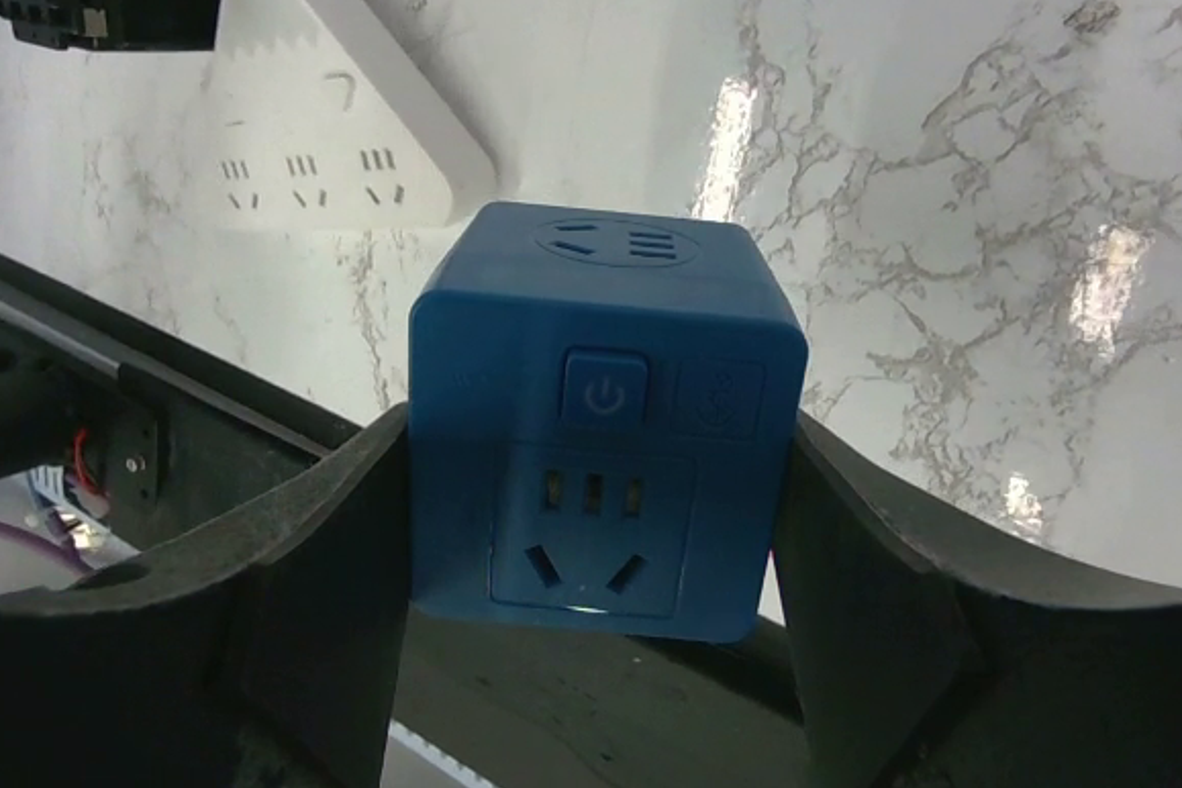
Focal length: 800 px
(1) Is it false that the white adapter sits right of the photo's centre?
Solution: yes
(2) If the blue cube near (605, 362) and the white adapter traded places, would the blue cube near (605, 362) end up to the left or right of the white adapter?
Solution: left
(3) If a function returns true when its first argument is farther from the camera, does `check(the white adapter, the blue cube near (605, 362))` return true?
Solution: yes
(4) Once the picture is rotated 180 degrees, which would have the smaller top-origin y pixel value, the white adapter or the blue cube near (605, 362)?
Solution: the blue cube
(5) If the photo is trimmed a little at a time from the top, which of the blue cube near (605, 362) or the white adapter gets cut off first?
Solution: the white adapter
